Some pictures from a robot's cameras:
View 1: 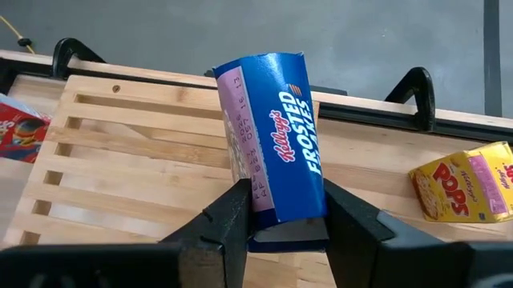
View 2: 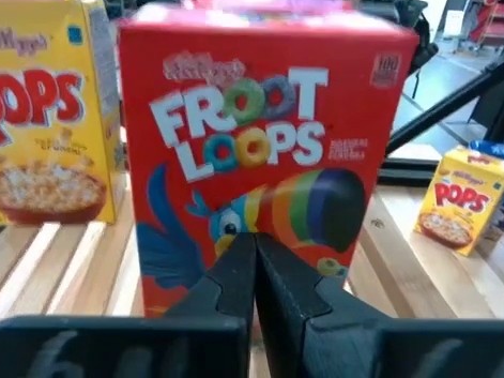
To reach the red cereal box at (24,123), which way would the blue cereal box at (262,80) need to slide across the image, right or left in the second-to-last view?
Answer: left
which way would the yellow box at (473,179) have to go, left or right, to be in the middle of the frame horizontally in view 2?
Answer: left
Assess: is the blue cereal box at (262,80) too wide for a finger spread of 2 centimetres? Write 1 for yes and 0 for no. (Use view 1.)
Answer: 1
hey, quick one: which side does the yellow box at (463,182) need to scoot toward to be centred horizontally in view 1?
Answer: left
